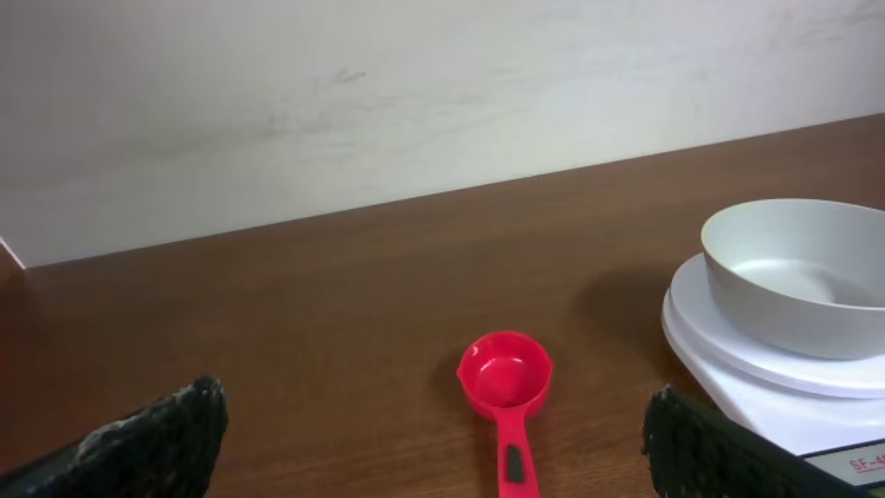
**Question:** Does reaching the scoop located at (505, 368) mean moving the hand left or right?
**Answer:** Right, no doubt.

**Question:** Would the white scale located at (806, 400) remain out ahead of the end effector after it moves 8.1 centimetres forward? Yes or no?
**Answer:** yes

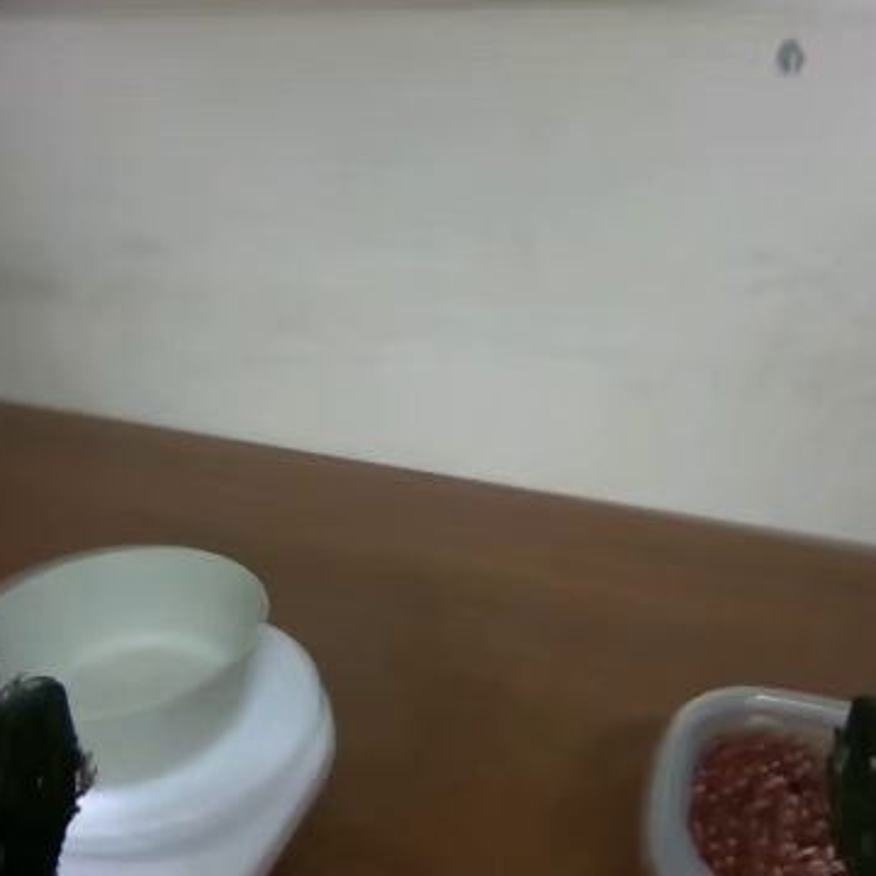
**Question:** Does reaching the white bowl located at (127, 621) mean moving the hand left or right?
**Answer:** Left, no doubt.

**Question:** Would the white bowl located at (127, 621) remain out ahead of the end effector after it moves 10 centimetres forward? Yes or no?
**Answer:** yes

